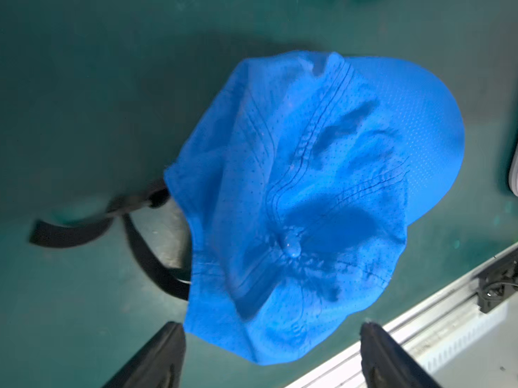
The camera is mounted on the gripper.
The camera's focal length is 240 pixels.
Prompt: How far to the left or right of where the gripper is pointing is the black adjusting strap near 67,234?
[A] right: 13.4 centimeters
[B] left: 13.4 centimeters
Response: [B] left: 13.4 centimeters

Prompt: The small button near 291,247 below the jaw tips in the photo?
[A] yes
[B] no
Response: [B] no

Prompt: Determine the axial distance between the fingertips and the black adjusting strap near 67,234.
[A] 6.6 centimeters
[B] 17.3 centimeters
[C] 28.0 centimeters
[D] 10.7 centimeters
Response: [A] 6.6 centimeters

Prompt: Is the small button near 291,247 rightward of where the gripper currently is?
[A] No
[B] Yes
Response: [B] Yes

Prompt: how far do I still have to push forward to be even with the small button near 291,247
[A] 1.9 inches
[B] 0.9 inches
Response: [A] 1.9 inches

